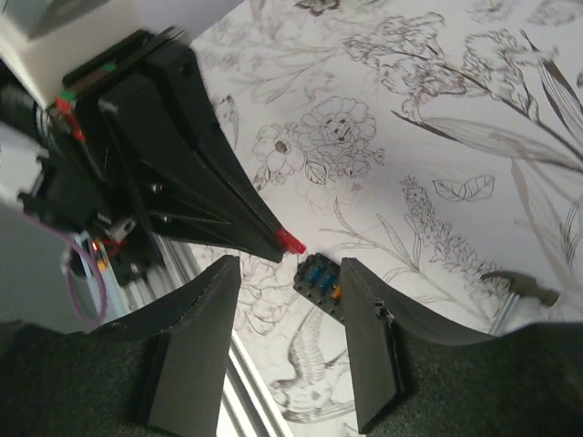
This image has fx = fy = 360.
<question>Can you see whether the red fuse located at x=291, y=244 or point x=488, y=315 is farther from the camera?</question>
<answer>Point x=488, y=315 lies farther out.</answer>
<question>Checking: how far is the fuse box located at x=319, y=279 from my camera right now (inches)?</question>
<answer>Maybe 15.4 inches.</answer>
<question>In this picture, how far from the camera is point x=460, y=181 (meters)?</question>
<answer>It's 0.414 meters away.</answer>
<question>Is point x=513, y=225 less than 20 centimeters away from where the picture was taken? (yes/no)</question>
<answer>No.</answer>
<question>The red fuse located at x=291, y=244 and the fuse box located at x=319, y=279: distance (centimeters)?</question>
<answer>Looks like 19.7 centimeters.</answer>
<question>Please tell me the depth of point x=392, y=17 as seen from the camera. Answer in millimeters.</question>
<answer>Maybe 540 millimeters.</answer>
